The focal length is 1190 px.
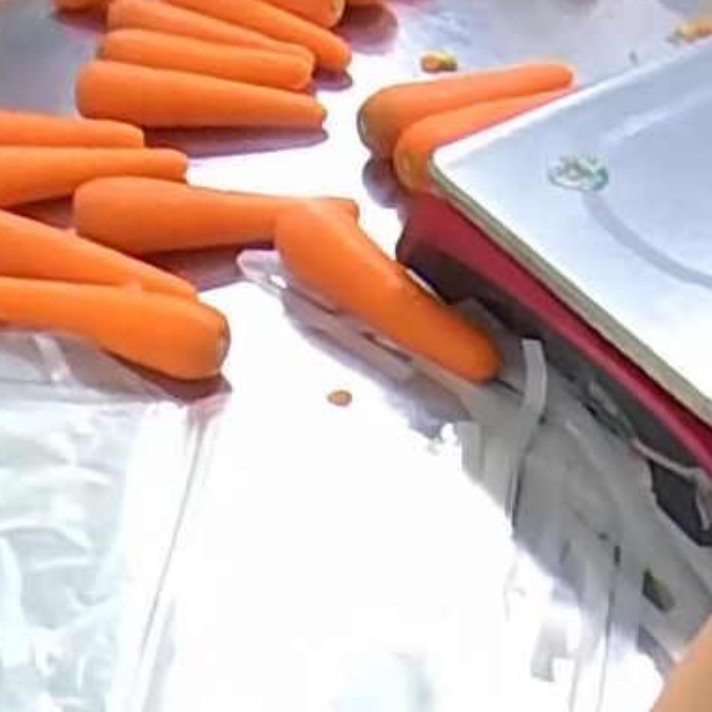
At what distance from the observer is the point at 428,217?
2.083 feet

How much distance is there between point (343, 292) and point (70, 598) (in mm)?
242

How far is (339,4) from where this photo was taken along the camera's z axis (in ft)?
3.001

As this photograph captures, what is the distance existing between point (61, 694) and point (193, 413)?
0.175 metres

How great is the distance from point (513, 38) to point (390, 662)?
0.574 m

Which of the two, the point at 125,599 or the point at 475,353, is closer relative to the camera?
the point at 125,599

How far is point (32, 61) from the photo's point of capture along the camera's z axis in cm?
115.5

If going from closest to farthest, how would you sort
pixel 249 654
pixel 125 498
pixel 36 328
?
pixel 249 654, pixel 125 498, pixel 36 328

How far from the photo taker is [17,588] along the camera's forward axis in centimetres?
55.4

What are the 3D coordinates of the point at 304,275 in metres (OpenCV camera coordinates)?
(-0.031, -0.047, 0.710)

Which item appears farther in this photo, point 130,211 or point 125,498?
point 130,211

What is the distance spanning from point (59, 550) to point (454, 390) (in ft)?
0.733

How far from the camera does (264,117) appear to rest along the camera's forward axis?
2.743 ft

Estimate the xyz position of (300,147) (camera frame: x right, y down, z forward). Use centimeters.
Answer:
(-3.9, -14.2, 82.8)

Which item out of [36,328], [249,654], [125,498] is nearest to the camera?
[249,654]

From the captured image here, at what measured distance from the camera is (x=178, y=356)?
644mm

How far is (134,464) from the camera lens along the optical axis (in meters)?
0.606

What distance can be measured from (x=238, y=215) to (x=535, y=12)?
35.4 centimetres

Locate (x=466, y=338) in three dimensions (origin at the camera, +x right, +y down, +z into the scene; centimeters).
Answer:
(5.9, -0.9, 64.7)

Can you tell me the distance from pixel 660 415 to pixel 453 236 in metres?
0.154

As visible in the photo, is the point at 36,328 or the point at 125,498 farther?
the point at 36,328

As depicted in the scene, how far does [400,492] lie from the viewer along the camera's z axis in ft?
1.954

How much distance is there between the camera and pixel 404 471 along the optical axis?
605mm
